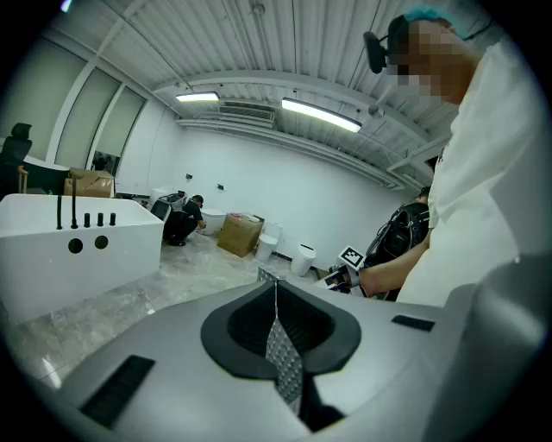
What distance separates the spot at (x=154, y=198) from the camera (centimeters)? 262.0 centimeters
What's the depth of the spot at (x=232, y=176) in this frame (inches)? 122.0 inches
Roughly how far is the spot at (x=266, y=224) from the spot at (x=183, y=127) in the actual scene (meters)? 4.159 meters
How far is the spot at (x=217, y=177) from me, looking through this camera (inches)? 123.9 inches
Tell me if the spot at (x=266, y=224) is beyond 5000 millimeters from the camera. no
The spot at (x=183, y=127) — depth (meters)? 3.162 meters
